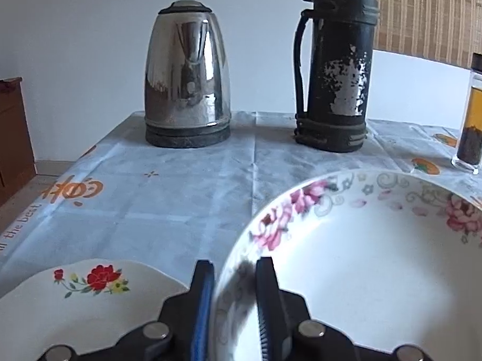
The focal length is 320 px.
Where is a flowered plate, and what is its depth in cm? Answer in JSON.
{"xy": [392, 259], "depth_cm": 15.1}
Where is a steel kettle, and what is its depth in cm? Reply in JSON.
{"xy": [188, 84], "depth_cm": 50.7}
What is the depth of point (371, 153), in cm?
53.7
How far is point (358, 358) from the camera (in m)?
0.066
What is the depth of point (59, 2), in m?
1.594
